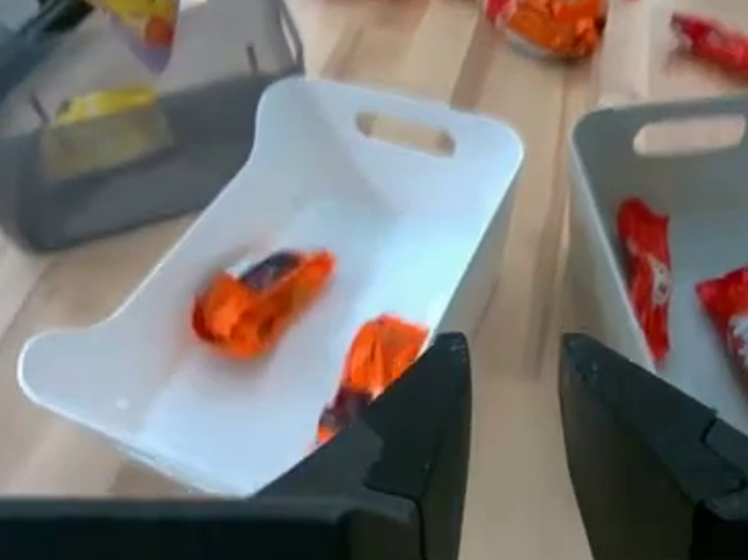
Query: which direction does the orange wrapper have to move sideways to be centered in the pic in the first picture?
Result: right
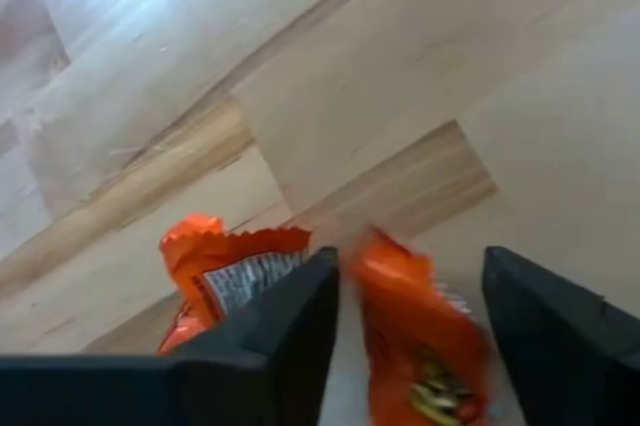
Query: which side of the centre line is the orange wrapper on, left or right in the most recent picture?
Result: right
